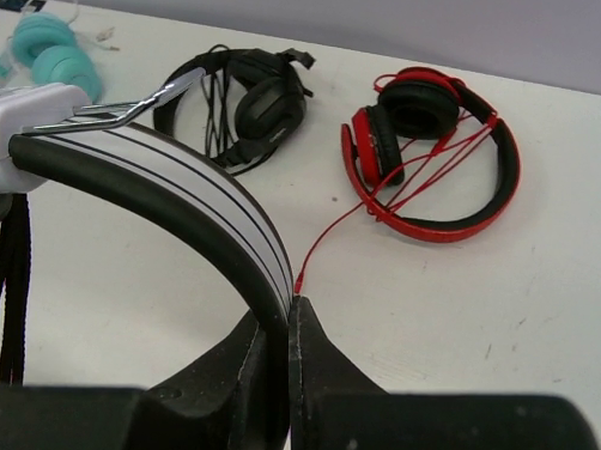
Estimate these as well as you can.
Q: Where along the depth axis is pixel [435, 254], counting from the camera? No need to be exact.
A: 49 cm, roughly.
Q: What distance separates pixel [316, 423] from the camera? No need to be exact.
A: It's roughly 3 cm from the lens.
Q: Looking at this photo, what's the depth of pixel [78, 26]? No need to be exact.
A: 75 cm or so.
Q: distance from camera to pixel [162, 366]? No need to be exact.
A: I'd estimate 49 cm.
Q: Along the viewing direction, how far away is pixel [47, 372]? No need to be exact.
A: 51 cm or so.
Q: distance camera pixel [230, 103]
No need to be exact.
A: 61 cm from the camera.
